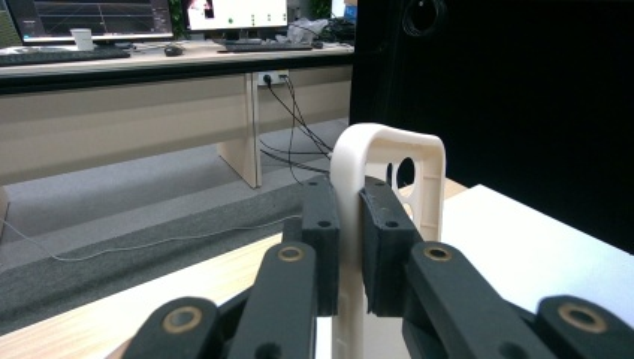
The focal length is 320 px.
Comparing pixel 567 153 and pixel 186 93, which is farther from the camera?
pixel 186 93

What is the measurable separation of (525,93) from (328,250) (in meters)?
1.18

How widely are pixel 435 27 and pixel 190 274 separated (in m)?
1.19

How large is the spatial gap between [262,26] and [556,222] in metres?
1.72

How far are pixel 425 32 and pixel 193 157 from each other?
1649 mm

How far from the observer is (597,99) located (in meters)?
0.87

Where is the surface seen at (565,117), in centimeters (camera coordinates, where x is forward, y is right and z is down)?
(93.8, 73.3, -17.9)

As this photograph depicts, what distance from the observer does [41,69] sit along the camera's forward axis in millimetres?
808

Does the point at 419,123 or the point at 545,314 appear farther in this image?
the point at 419,123

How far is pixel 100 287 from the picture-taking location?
1.24 m

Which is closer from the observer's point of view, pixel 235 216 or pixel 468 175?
pixel 468 175

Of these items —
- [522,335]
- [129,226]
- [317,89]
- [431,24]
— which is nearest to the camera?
[522,335]

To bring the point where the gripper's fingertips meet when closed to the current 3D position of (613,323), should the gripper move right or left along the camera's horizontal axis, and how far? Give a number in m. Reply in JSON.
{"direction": "right", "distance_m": 0.037}

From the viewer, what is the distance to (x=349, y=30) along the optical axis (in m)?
1.92

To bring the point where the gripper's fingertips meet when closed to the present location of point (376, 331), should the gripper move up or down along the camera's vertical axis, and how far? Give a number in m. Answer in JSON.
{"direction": "down", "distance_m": 0.052}

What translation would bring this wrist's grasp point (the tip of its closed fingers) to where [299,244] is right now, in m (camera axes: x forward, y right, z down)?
(-0.038, -0.014, 0.008)

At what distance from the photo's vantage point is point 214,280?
0.44 metres

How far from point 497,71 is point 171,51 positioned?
4.204 feet

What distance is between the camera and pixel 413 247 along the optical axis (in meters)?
0.07

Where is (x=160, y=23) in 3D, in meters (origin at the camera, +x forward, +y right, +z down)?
(1.572, -0.756, -0.761)

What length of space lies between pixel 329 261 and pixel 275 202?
1.72m

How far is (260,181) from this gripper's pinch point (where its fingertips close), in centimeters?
181.2

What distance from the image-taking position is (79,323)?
0.37m

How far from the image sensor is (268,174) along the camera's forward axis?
203.3 cm

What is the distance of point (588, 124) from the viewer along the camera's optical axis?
2.945 ft

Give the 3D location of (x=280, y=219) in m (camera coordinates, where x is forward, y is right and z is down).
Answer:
(1.647, -0.177, 0.206)

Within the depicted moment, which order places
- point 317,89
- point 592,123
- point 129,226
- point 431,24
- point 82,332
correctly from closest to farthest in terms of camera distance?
point 82,332 < point 592,123 < point 431,24 < point 129,226 < point 317,89
